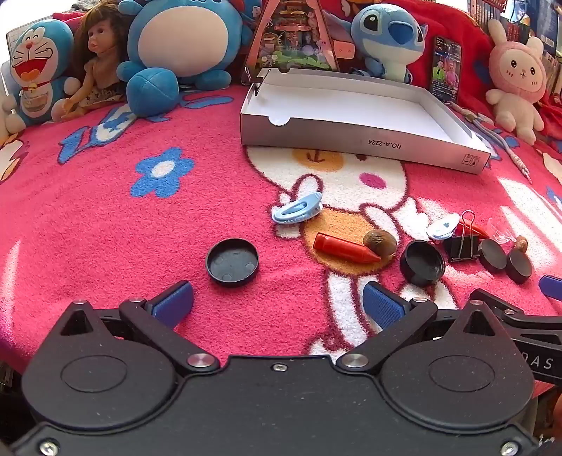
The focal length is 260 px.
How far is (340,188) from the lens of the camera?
216 millimetres

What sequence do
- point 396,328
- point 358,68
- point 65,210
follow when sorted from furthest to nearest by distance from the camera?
point 358,68 > point 65,210 > point 396,328

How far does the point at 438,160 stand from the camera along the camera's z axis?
9.75 inches

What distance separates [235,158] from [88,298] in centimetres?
17.7

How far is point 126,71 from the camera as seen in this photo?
0.32m

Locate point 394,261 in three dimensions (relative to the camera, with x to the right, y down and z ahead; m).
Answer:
(0.078, 0.028, 0.166)

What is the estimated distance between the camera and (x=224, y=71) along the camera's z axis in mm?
391

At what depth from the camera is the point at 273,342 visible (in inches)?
5.01

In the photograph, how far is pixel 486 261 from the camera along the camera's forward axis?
164 millimetres

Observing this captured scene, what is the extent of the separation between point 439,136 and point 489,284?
243mm

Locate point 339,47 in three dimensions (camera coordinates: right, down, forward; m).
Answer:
(0.107, -0.312, 0.387)

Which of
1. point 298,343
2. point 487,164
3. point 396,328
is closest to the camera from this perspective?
point 396,328

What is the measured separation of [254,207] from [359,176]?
0.333 feet

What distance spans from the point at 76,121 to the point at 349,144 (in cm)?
43.2

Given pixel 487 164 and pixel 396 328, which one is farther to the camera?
pixel 487 164

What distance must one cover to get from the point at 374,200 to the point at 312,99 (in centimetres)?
22.8

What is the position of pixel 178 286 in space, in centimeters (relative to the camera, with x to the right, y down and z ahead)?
(-5.2, 3.3, 12.4)

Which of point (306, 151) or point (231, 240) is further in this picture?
point (306, 151)

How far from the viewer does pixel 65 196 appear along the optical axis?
7.78 inches

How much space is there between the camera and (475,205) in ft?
0.71

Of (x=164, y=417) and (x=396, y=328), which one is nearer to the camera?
(x=164, y=417)

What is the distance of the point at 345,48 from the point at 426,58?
214 mm

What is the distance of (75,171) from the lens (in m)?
0.23
